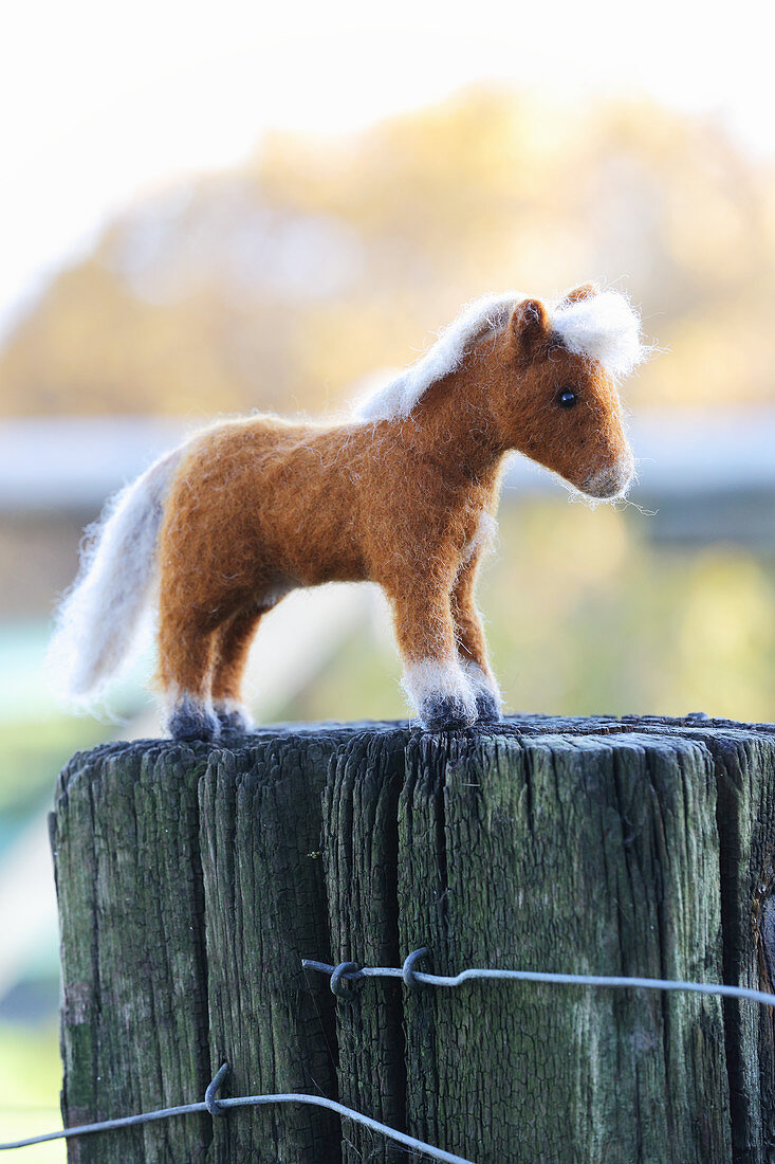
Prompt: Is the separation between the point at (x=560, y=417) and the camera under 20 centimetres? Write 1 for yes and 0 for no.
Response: 0

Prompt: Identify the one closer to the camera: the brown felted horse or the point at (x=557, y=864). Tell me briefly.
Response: The point at (x=557, y=864) is closer to the camera.

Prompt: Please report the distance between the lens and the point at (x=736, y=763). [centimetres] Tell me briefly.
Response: The depth is 30.7 centimetres.

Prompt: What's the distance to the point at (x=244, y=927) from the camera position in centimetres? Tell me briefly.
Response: Its depth is about 31.7 centimetres.

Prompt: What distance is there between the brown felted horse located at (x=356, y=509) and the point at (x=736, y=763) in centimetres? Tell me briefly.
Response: Roughly 10.2 centimetres in a straight line.

